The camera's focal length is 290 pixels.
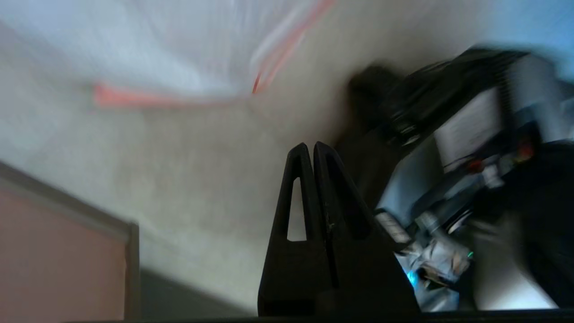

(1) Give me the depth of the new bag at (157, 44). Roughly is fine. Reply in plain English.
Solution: The new bag at (157, 44) is at a depth of 319 mm.
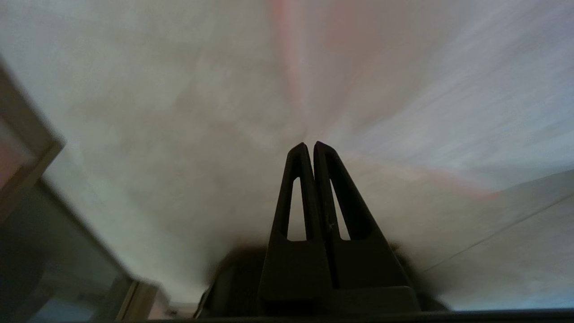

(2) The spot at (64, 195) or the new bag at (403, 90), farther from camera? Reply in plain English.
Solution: Given the spot at (64, 195) and the new bag at (403, 90), the farther one from the lens is the spot at (64, 195).
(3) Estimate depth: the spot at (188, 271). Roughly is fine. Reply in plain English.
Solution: The distance from the camera to the spot at (188, 271) is 770 mm.
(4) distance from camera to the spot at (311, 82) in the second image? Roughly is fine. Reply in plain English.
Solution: The spot at (311, 82) in the second image has a depth from the camera of 279 mm.
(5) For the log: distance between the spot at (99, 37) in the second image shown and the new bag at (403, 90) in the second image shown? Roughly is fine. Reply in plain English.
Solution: The vector from the spot at (99, 37) in the second image shown to the new bag at (403, 90) in the second image shown has a length of 282 mm.
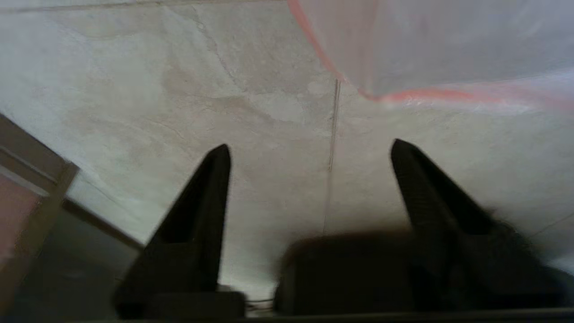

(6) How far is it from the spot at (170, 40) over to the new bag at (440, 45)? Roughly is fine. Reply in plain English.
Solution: Between the spot at (170, 40) and the new bag at (440, 45), the distance is 195 mm.
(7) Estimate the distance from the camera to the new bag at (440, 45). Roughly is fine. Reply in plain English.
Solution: In this image, the depth of the new bag at (440, 45) is roughly 209 mm.
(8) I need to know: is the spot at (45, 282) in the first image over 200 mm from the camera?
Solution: yep
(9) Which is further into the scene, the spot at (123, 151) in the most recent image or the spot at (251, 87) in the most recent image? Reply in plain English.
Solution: Between the spot at (123, 151) in the most recent image and the spot at (251, 87) in the most recent image, the more distant from the lens is the spot at (123, 151) in the most recent image.
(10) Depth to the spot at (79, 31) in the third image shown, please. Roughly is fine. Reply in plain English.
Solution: The estimated depth of the spot at (79, 31) in the third image shown from the camera is 211 mm.
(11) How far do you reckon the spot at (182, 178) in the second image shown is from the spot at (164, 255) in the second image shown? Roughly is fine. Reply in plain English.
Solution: The actual distance between the spot at (182, 178) in the second image shown and the spot at (164, 255) in the second image shown is close to 353 mm.
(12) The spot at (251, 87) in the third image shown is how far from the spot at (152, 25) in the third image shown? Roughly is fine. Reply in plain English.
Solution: Measured in 3D, the distance from the spot at (152, 25) in the third image shown to the spot at (251, 87) in the third image shown is 86 mm.
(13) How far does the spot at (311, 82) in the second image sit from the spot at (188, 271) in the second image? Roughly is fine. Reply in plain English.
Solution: The distance from the spot at (188, 271) in the second image to the spot at (311, 82) in the second image is 667 mm.
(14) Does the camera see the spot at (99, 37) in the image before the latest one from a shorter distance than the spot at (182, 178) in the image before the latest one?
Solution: yep
